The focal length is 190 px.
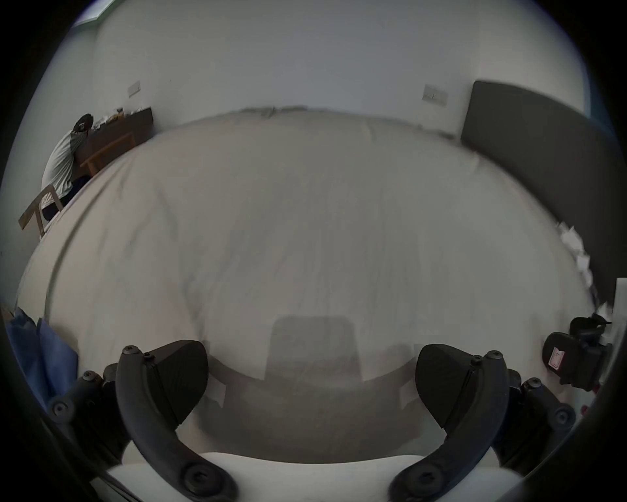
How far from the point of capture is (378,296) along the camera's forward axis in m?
0.109

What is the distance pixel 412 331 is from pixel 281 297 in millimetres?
81

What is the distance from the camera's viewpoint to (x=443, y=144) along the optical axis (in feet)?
1.635

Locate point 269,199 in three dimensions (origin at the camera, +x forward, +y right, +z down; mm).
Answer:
(178, -44, -52)

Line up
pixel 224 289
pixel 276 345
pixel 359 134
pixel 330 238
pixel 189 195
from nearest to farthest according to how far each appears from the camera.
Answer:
pixel 276 345 < pixel 224 289 < pixel 330 238 < pixel 189 195 < pixel 359 134

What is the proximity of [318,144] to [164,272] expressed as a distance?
1.051 ft

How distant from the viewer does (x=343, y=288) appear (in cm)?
11.3

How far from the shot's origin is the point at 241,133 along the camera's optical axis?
1.324 feet

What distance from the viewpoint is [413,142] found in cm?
41.5

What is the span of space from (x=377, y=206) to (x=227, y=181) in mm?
181

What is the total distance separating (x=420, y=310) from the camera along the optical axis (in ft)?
0.334

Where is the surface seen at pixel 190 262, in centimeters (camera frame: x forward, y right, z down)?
(12.2, -9.4, 0.8)

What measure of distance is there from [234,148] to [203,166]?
8.5 centimetres

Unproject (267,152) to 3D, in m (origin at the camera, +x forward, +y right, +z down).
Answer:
(0.280, -0.078, -0.168)

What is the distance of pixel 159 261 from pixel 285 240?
0.363 feet

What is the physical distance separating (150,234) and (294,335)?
0.177m

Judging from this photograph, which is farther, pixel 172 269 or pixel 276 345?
pixel 172 269

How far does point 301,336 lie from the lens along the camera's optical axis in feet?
0.302

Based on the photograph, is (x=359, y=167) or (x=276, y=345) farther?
(x=359, y=167)

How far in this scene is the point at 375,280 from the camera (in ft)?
0.385

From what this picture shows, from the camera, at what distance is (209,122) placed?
66.2 cm

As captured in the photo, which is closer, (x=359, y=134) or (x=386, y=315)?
(x=386, y=315)

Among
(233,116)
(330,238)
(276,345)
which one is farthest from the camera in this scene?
(233,116)
